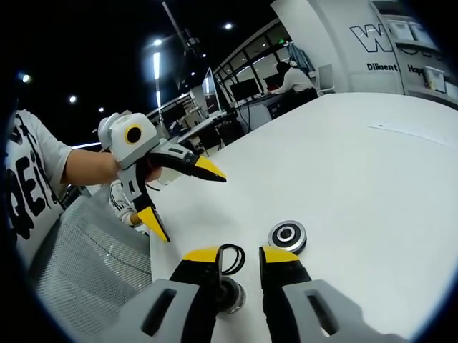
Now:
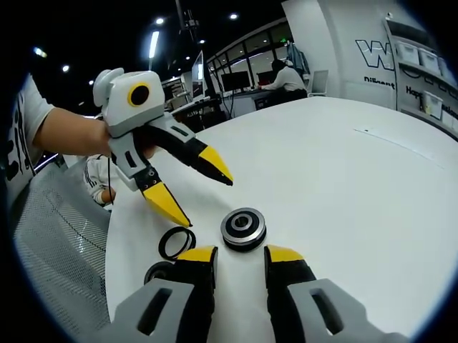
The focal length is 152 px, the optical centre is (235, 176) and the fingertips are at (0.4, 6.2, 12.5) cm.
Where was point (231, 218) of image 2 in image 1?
[277, 230]
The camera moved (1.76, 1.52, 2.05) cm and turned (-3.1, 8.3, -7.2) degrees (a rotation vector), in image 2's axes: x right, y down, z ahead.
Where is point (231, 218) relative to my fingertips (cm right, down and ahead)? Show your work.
In image 1: (277, 230)
Lens distortion: too large to triangulate
Estimated depth ≈ 14.2 cm
Right of the camera = (x - centre x) · depth / focal length = (231 - 235) · 14.2 / 152 = -0.4 cm
Down from the camera = (y - centre y) · depth / focal length = (218 - 176) · 14.2 / 152 = 3.9 cm
From the fingertips = (right, down, depth) - fingertips = (-0.4, 3.9, 14.2) - (0.4, 6.2, 12.5) = (-0.8, -2.3, 1.7) cm
Would the fingertips close on that exact spot? no
